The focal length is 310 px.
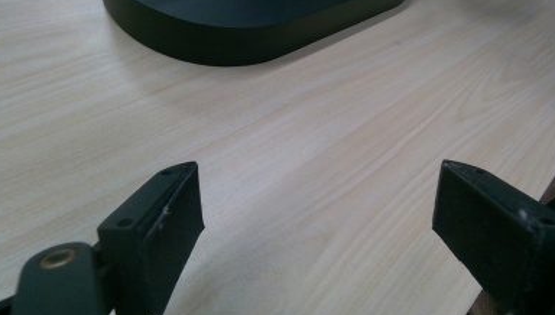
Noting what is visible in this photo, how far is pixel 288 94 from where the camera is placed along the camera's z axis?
19.8 cm

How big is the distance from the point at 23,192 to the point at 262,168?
0.106m

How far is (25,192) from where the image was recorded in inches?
5.42

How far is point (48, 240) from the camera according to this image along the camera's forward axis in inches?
5.11

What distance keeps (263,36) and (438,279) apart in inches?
6.50

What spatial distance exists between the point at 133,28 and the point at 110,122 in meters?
0.064

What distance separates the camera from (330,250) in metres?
0.150

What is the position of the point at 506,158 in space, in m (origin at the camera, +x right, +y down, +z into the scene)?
(0.157, 0.000, 0.208)

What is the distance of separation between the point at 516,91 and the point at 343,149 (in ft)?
0.593

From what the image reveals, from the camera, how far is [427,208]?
173 millimetres

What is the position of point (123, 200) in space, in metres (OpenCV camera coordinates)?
(-0.070, 0.019, 0.144)

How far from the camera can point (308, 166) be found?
0.173 meters

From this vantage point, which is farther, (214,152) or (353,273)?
(214,152)

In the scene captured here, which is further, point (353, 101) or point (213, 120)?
point (353, 101)

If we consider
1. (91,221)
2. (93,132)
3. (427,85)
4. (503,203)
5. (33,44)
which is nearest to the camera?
(503,203)

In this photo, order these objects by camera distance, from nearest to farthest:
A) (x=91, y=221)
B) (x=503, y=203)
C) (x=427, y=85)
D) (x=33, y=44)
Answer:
(x=503, y=203) → (x=91, y=221) → (x=33, y=44) → (x=427, y=85)

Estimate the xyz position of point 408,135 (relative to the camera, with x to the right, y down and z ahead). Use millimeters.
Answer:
(85, -15, 201)

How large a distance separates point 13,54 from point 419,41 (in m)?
0.280

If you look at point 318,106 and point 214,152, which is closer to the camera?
point 214,152

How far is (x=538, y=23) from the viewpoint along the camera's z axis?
33.0cm

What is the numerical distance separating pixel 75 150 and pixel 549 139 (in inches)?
12.28

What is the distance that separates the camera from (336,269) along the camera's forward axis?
14.6 cm

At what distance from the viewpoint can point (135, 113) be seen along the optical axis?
6.64 inches
